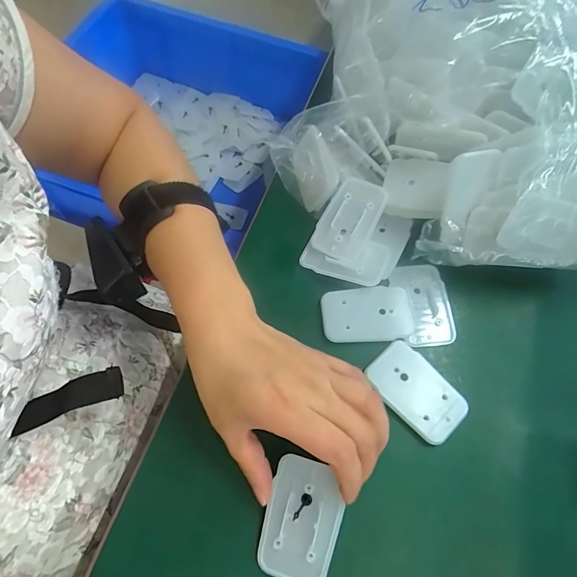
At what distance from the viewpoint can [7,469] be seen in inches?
9.42

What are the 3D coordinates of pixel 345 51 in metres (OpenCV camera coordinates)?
(0.050, -0.206, 0.325)

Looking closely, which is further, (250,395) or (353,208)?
(353,208)

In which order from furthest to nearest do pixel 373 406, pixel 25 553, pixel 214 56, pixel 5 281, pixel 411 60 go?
pixel 214 56 → pixel 411 60 → pixel 25 553 → pixel 373 406 → pixel 5 281

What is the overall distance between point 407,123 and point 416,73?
36mm

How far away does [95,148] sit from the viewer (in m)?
0.27

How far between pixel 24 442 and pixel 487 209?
0.36 m

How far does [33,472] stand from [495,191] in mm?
373

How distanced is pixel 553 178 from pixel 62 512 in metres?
0.41

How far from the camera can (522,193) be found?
0.825 feet

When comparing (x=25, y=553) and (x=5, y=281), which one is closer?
(x=5, y=281)

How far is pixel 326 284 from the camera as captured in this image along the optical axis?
0.30 m

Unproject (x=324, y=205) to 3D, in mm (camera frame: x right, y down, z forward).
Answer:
(31, -72, 325)

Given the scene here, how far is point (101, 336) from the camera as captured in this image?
1.053ft

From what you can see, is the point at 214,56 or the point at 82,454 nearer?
the point at 82,454

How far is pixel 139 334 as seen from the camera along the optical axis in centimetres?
36.6

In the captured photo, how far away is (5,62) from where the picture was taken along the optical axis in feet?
0.61

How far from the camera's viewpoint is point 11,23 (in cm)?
19.3

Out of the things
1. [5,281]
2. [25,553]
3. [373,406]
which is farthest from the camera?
[25,553]

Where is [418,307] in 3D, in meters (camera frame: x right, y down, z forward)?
(0.104, 0.015, 0.298)

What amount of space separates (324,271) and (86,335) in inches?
8.01

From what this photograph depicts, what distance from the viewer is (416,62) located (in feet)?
0.94

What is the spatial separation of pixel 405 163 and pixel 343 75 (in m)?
0.10
